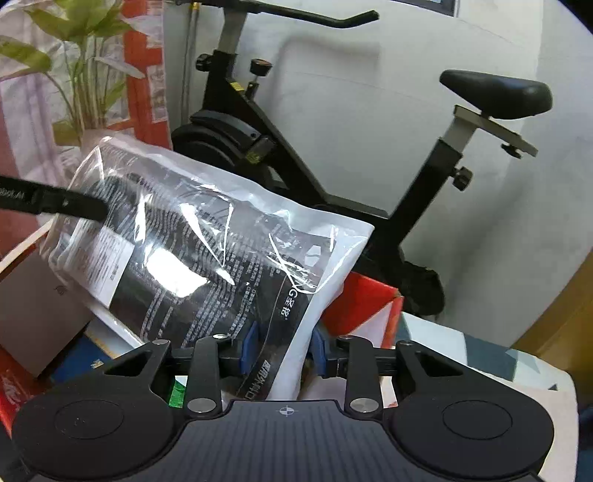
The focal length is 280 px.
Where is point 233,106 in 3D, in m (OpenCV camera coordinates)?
(-0.133, -0.390, 0.627)

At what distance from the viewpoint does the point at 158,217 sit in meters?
0.163

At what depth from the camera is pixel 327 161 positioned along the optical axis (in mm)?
898

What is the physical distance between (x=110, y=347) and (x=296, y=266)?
21.8 cm

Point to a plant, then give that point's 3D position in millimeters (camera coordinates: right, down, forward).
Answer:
[81, 78], at (-385, -340, 328)

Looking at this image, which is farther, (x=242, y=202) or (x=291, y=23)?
(x=291, y=23)

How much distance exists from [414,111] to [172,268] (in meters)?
0.809

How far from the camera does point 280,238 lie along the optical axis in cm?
14.2

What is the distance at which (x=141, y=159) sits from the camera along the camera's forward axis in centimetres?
17.8

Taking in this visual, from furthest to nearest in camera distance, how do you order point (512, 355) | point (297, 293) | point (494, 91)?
point (494, 91)
point (512, 355)
point (297, 293)

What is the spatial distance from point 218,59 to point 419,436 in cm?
76.7

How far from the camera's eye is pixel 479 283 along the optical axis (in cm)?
63.9

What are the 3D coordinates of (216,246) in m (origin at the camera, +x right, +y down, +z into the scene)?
(-0.038, -0.007, 0.152)

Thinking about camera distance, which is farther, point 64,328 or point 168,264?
point 64,328

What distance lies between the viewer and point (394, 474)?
0.124 ft

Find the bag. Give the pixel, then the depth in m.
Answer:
(208, 256), 0.154 m

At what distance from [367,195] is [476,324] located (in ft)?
1.807

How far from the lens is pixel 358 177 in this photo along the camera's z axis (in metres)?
0.878

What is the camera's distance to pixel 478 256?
0.707 m
